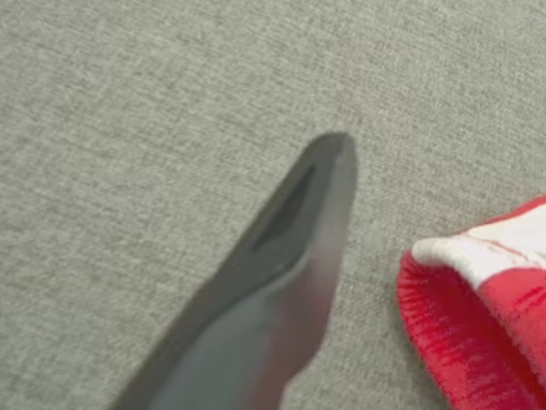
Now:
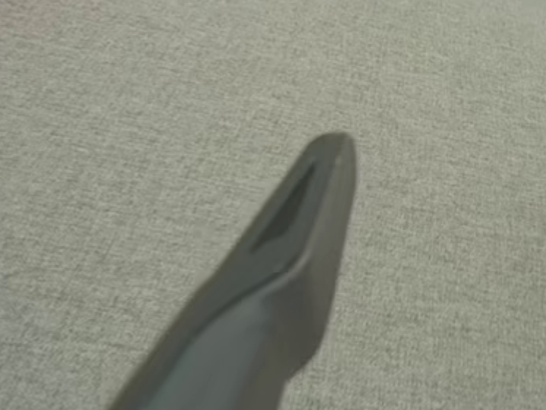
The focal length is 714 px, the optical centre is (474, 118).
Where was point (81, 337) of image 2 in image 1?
out of view
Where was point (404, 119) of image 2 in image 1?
[373, 108]
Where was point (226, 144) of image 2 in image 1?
[77, 115]
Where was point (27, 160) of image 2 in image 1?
out of view
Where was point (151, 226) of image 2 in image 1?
out of view
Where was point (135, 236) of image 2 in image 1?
out of view
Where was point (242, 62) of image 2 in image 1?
out of view
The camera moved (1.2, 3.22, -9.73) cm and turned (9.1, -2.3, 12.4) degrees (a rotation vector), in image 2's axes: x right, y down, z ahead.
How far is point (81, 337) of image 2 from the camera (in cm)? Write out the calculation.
Same point in image 1: out of view, so can't triangulate
Depth by eye ≈ 18.3 cm
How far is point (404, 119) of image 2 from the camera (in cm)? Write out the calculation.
Same point in image 1: (373, 108)
Lens distortion: small
With the camera's turn undone = (373, 108) rotated by (-9.1, 2.3, -12.4) degrees = (413, 240)
Shift in y = 240 − 119 = 121 px
Pixels from centre = 240 − 118 = 122 px
Depth = (focal length × move down − pixels from centre × move ahead) ÷ shift = (714 × 3.22 − 122 × (-9.73)) ÷ 121 = (2299.08 − (-1187.06)) ÷ 121 = 3486.14 ÷ 121 = 28.8 cm
